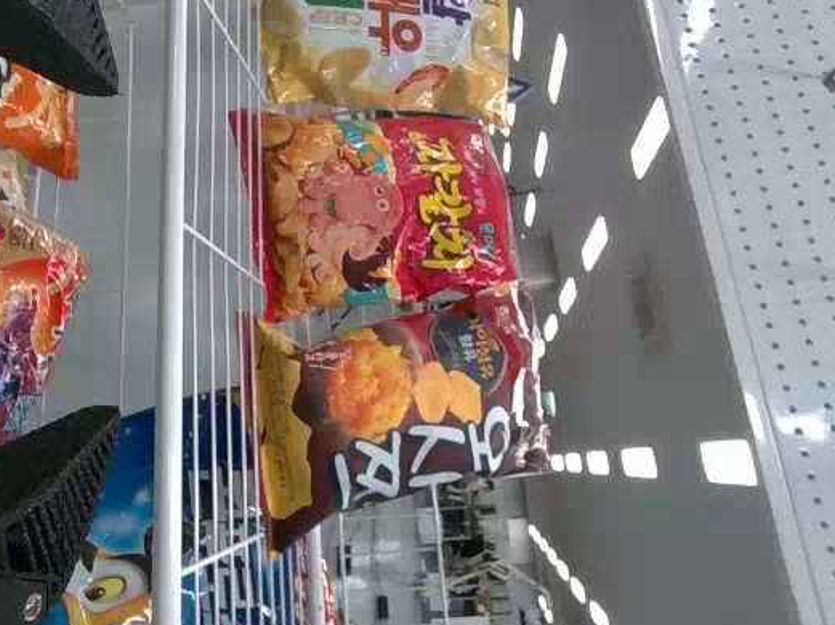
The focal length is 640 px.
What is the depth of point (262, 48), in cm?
53.1
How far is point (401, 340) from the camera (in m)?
0.450
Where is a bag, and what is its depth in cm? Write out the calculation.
Pixel: (379, 23)
Endpoints: (263, 4), (509, 30)
Size in the image = √((509 − 263)² + (30 − 4)²) = 247 px
Physical size ≈ 22.5 cm
Distance = focal length × physical size ÷ size in the image = 640 × 22.5 ÷ 247 = 58.3 cm
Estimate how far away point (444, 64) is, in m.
0.553
